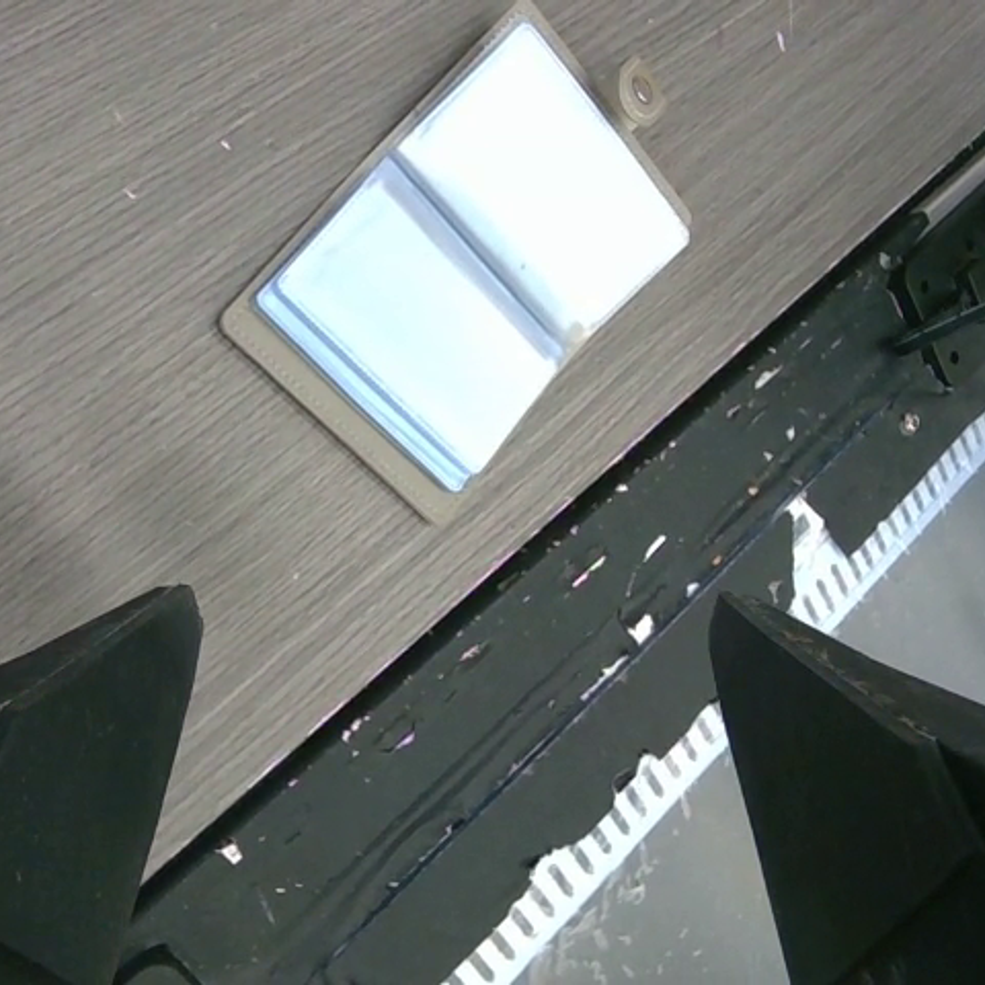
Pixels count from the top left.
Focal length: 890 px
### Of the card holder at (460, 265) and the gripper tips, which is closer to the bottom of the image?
The gripper tips.

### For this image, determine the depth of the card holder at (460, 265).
About 30.6 cm.

